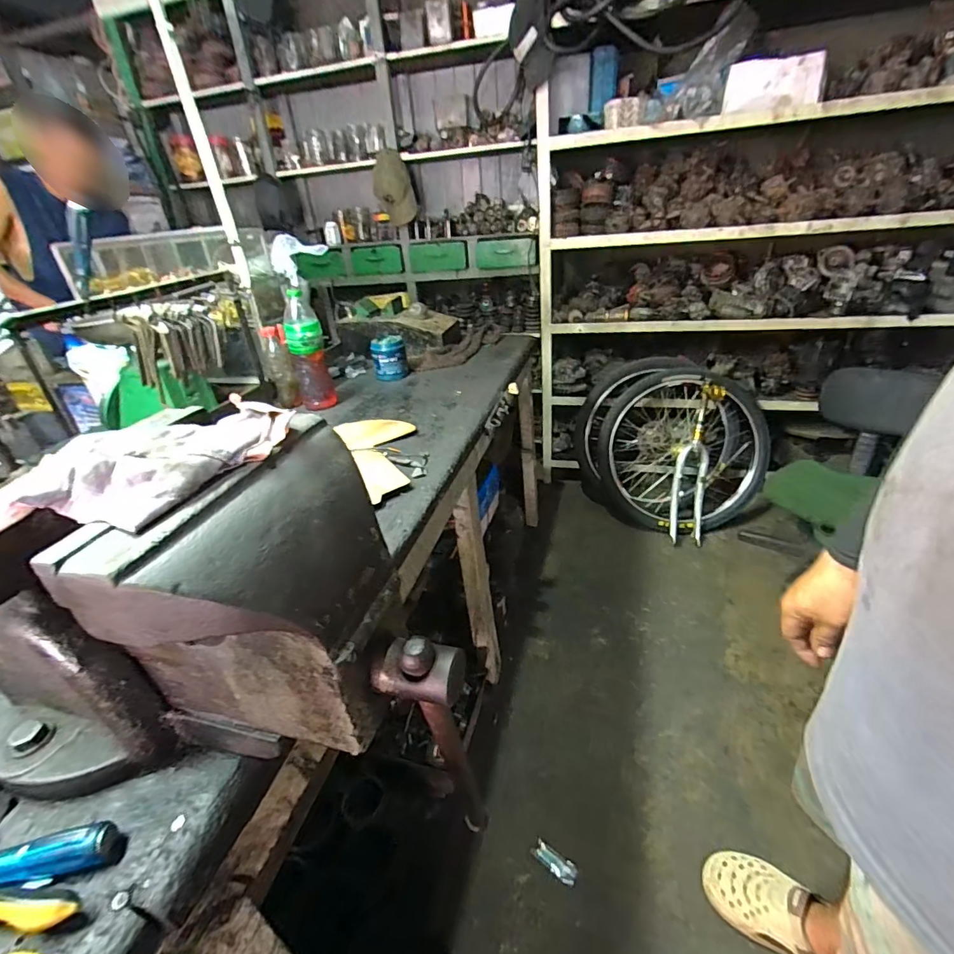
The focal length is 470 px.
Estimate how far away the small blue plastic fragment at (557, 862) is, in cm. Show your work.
Endpoints: (532, 847), (576, 880)
Actual span ≈ 11.9 cm
Apparent span = √((576 - 532)² + (880 - 847)²) = 55 px
Depth = focal length × actual span / apparent span = 470 × 11.9 / 55 = 101.7 cm
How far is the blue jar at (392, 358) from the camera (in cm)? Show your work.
Endpoints: (384, 335), (393, 381)
Actual span ≈ 13.0 cm
Apparent span = √((393 - 384)² + (381 - 335)²) = 47 px
Depth = focal length × actual span / apparent span = 470 × 13.0 / 47 = 130.0 cm
